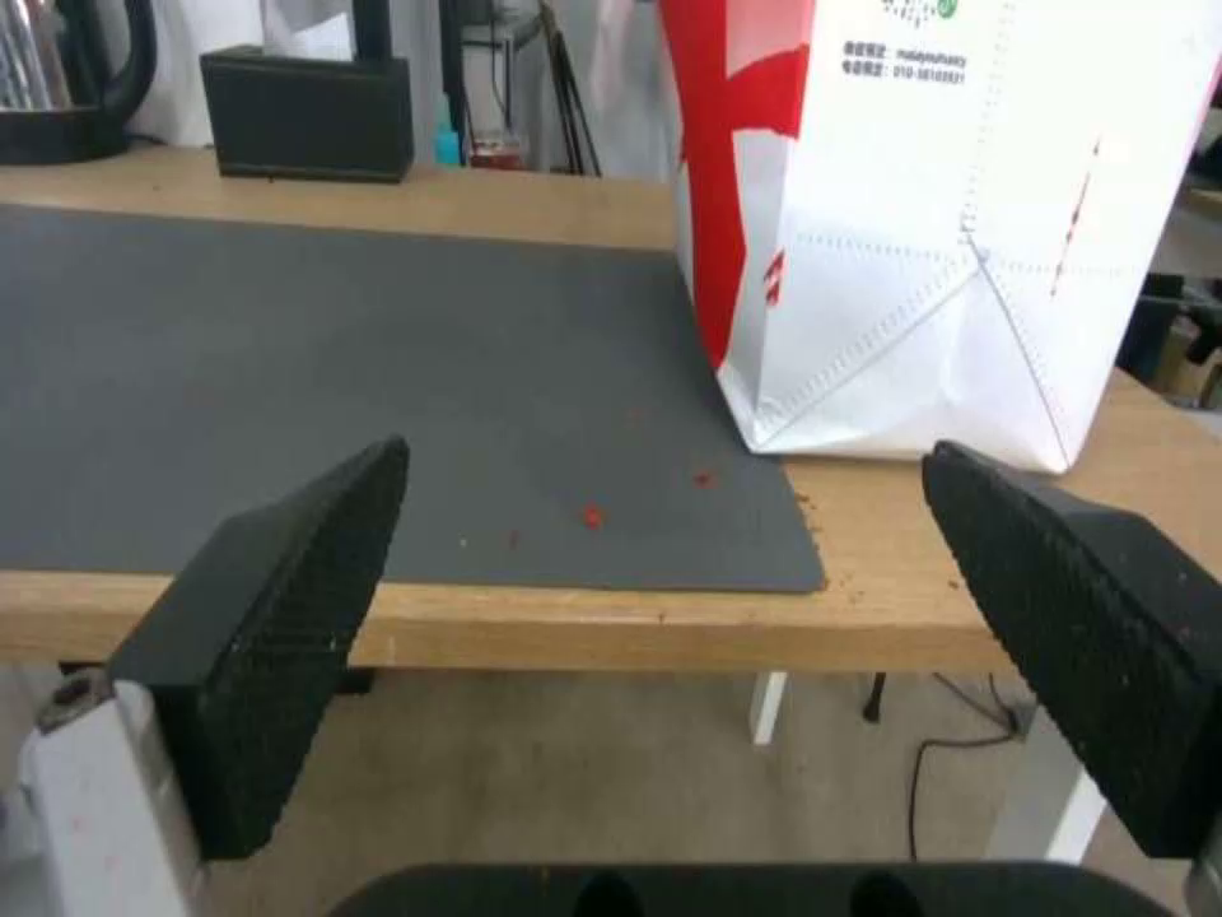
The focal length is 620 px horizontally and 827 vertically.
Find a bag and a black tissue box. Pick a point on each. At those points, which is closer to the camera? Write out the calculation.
Bag: at (929, 229), depth: about 29.8 cm
Black tissue box: at (304, 115), depth: about 68.9 cm
Depths: 29.8 < 68.9
Closer to the camera: bag
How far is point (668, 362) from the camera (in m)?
0.431
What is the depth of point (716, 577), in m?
0.272
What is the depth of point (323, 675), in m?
0.087
